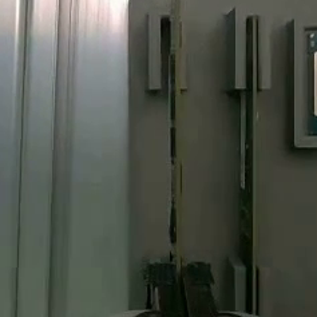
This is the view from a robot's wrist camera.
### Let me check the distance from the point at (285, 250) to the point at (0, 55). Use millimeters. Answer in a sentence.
The Euclidean distance from the point at (285, 250) to the point at (0, 55) measures 162 millimeters.

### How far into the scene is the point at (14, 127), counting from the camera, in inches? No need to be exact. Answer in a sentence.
The range from the camera to the point at (14, 127) is 10 inches.

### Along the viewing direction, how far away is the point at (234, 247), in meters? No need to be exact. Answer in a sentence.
Looking through the camera, the point at (234, 247) is about 0.25 meters away.

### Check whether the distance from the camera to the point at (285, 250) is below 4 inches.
no

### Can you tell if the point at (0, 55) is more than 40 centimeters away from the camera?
no

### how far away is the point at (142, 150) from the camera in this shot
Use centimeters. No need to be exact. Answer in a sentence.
The z-distance from the camera to the point at (142, 150) is 25 centimeters.

